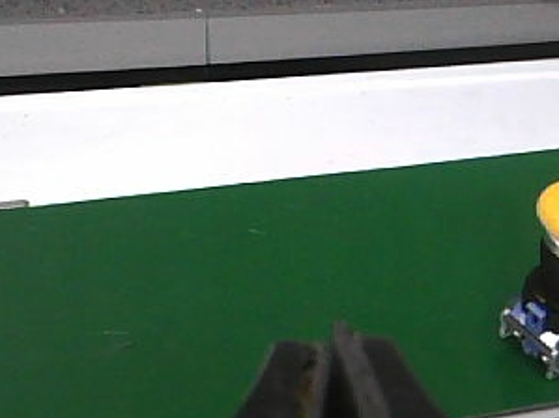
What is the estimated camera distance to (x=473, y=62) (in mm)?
655

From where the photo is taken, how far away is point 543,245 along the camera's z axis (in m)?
0.34

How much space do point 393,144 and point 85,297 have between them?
255 mm

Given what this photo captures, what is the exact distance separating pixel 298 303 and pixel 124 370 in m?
0.08

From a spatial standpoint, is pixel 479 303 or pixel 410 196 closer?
pixel 479 303

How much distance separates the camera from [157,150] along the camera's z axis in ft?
1.86

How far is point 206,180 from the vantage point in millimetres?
549

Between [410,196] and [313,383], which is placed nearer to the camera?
[313,383]

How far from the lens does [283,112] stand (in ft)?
1.97

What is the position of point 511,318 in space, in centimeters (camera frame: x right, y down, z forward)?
(9.3, 4.4, 36.7)

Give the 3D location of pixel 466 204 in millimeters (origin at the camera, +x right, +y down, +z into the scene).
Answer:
(91, -2, 440)

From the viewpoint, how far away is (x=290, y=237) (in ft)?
1.38

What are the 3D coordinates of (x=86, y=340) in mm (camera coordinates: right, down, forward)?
(-77, 53, 375)

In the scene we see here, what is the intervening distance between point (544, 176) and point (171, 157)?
227 millimetres

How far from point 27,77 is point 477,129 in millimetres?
296

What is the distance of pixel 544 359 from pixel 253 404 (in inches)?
11.24

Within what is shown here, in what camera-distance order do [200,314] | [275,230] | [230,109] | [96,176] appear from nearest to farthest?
1. [200,314]
2. [275,230]
3. [96,176]
4. [230,109]

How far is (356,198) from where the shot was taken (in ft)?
1.44

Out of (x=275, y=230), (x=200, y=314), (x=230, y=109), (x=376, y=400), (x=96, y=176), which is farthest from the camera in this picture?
(x=230, y=109)

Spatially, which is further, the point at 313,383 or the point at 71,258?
the point at 71,258

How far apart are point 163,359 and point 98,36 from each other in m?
0.29

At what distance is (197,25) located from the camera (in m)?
0.59

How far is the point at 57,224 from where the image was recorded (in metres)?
0.42
